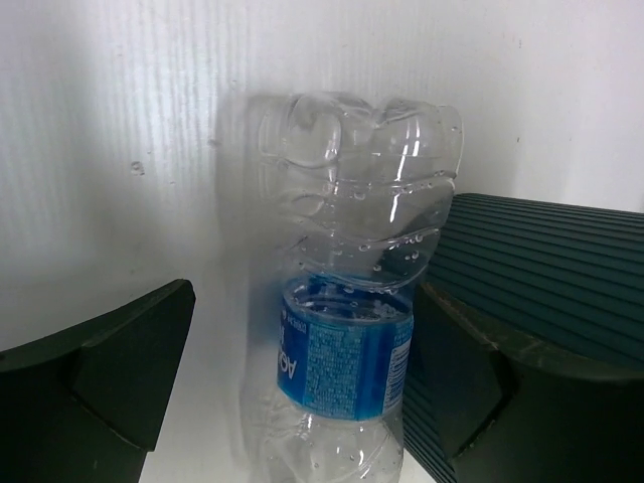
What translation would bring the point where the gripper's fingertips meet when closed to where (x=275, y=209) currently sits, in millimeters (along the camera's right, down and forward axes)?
(-12, -32, 25)

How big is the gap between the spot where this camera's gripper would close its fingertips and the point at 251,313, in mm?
43

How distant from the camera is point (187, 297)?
146 mm

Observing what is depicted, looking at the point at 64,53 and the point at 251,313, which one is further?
the point at 251,313

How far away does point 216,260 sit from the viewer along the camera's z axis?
165 mm

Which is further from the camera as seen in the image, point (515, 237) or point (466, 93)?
point (466, 93)

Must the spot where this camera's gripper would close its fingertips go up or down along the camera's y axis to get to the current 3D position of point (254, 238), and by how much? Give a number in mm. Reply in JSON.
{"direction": "up", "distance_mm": 19}

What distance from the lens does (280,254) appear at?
182 millimetres

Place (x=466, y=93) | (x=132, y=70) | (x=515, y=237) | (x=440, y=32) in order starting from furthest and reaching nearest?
(x=466, y=93) → (x=440, y=32) → (x=515, y=237) → (x=132, y=70)

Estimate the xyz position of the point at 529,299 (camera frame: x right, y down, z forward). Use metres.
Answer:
(0.080, 0.020, 0.146)

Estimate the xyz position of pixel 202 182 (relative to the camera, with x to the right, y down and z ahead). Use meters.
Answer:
(-0.043, -0.024, 0.153)

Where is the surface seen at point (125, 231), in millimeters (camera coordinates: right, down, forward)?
(-68, -5, 142)

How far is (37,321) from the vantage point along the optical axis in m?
0.13

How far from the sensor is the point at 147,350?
4.43 inches

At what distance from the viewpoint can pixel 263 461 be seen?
212mm

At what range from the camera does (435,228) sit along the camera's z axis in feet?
0.64

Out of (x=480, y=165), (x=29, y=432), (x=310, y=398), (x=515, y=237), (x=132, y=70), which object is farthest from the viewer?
(x=480, y=165)

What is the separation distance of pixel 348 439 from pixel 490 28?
0.22 meters

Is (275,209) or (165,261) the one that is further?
(275,209)

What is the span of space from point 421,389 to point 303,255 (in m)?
0.08

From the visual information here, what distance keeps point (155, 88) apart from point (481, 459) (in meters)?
0.14

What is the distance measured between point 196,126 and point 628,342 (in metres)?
0.16

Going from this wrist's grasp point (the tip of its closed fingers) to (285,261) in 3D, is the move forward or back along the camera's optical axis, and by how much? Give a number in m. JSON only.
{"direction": "forward", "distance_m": 0.035}

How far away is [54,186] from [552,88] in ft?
0.98

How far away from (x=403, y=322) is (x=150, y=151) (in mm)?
113

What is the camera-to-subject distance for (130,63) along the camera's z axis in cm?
12.8

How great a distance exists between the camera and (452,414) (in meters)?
0.10
